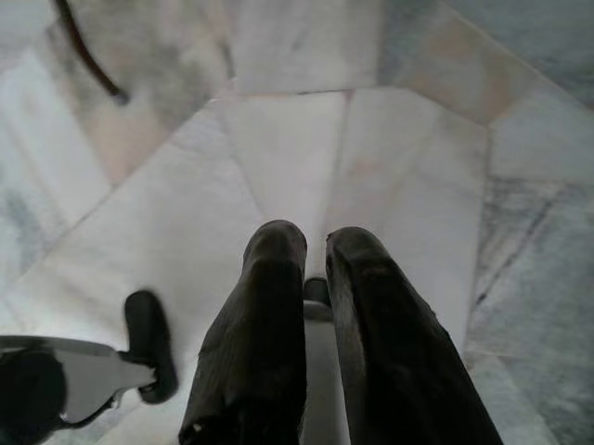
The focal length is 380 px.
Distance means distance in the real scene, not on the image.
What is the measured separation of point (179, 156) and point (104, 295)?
11.36 inches

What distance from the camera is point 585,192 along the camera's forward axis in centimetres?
60.9

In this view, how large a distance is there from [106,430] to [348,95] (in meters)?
0.744

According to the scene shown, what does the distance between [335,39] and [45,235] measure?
0.636 metres

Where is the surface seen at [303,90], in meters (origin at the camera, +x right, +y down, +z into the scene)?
(0.015, -0.224, 0.642)

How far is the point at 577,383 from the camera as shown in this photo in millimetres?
610

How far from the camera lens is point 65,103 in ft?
2.242

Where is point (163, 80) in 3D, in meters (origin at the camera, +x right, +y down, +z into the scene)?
(-0.236, -0.251, 0.664)

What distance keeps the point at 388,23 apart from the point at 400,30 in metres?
0.024

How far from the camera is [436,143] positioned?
625 millimetres

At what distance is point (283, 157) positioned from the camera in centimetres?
64.4

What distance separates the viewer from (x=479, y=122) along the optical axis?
62.0cm

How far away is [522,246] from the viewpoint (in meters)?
0.617

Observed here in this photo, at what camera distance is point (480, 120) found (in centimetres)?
62.0

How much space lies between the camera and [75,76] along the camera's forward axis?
681 mm

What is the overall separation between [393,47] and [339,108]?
0.456 ft

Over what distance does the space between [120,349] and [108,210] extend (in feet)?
0.826

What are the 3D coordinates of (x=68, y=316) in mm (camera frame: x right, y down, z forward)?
(-420, 180, 683)
